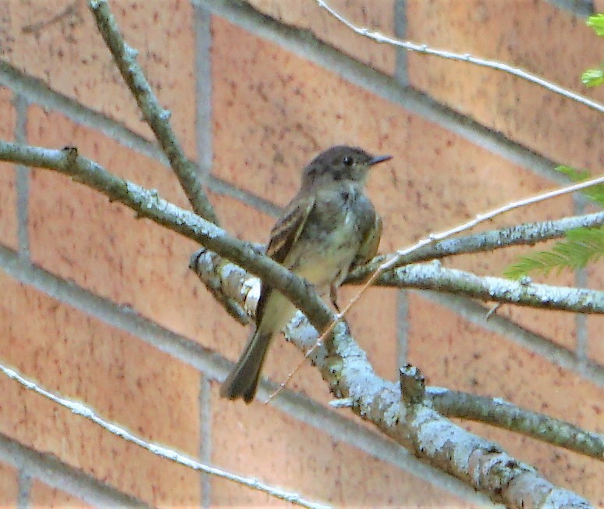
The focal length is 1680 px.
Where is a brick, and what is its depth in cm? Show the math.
Location: (371, 123)
Opposite edges: (215, 76), (571, 282)
Apparent span = √((571 − 215)² + (282 − 76)²) = 411 px
Physical span ≈ 21.1 cm
Distance from the camera = focal length × physical span / apparent span = 1680 × 21.1 / 411 = 86.2 cm
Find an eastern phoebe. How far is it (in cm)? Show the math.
Location: (314, 249)
Opposite edges: (232, 399), (363, 151)
Apparent span = √((363 − 232)² + (399 − 151)²) = 280 px
Physical span ≈ 15.0 cm
Distance from the camera = focal length × physical span / apparent span = 1680 × 15.0 / 280 = 90.0 cm
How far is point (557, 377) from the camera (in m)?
0.872
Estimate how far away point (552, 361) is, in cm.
87.3
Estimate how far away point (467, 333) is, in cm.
86.3
